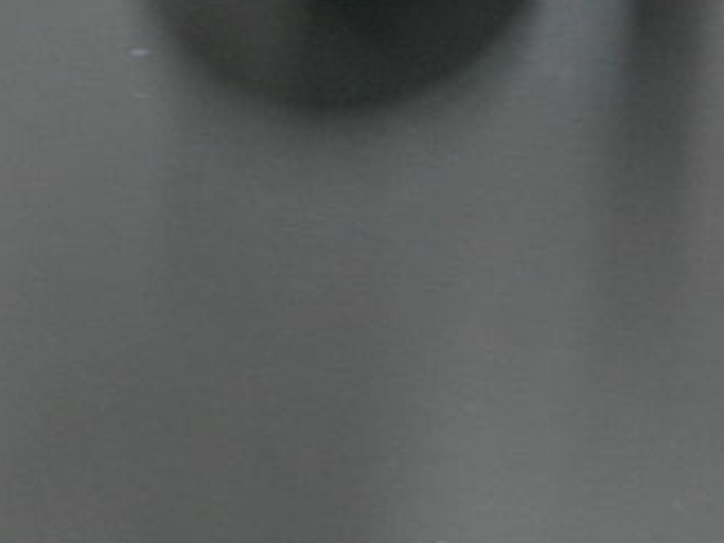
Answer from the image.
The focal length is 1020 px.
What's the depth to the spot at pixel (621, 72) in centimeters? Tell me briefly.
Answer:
Maybe 32.5 cm.
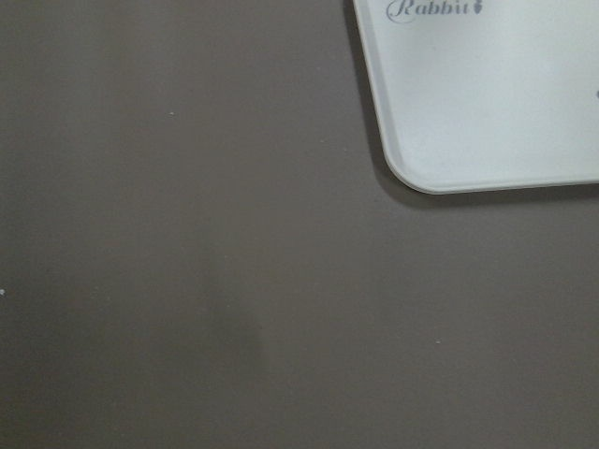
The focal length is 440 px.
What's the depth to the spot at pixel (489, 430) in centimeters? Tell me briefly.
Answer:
Maybe 25.5 cm.
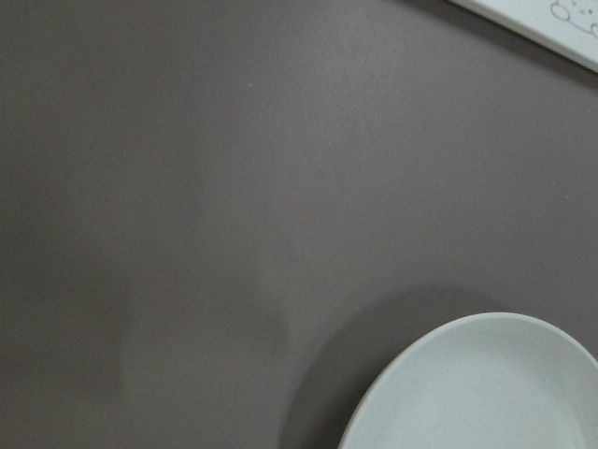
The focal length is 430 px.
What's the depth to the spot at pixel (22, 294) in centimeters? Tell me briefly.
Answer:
Maybe 17.9 cm.
